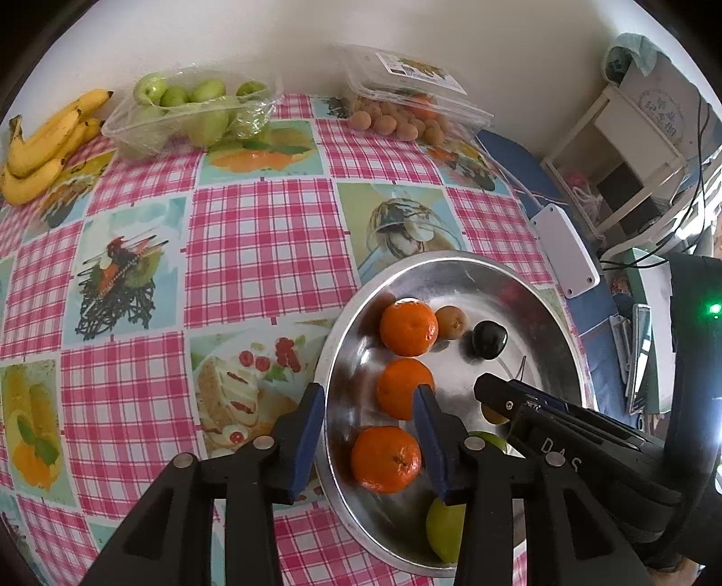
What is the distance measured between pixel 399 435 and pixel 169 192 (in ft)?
0.847

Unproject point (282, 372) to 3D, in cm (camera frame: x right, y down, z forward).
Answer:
(-5.1, 3.4, 16.3)

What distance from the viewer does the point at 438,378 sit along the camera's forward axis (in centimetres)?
19.1

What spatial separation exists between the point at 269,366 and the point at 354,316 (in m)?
0.062

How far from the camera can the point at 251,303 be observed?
17.2cm

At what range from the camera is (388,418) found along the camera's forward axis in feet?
0.559

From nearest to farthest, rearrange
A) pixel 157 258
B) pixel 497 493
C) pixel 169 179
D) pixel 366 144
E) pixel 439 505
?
pixel 497 493 → pixel 439 505 → pixel 157 258 → pixel 169 179 → pixel 366 144

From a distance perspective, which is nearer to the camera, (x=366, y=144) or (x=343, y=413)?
(x=343, y=413)

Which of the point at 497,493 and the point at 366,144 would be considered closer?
the point at 497,493

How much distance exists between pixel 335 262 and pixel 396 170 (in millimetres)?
134

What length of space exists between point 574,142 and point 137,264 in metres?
0.743

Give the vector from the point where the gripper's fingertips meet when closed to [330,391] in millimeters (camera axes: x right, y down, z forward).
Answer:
(-18, 4, 9)

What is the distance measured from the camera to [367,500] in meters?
0.136

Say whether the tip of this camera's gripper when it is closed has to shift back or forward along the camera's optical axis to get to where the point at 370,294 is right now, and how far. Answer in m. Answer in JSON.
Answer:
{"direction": "forward", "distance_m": 0.030}

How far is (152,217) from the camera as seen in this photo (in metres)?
0.167

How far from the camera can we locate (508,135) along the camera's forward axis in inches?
16.32

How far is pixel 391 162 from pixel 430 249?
0.110 metres

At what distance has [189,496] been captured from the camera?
46 mm

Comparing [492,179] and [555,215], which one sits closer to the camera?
[555,215]

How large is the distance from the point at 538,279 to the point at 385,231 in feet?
0.612

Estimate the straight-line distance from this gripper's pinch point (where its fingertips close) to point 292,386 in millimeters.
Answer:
55

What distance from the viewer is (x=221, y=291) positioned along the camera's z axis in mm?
168

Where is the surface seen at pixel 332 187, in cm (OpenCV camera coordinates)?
(-2.9, -11.5, 22.4)

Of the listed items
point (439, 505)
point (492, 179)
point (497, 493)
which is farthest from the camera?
point (492, 179)

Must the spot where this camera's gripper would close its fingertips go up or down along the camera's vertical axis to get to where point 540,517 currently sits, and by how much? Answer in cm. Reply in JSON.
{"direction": "down", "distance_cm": 1.7}

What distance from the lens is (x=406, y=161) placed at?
266 mm

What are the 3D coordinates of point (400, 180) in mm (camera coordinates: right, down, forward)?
(34, -136, 251)
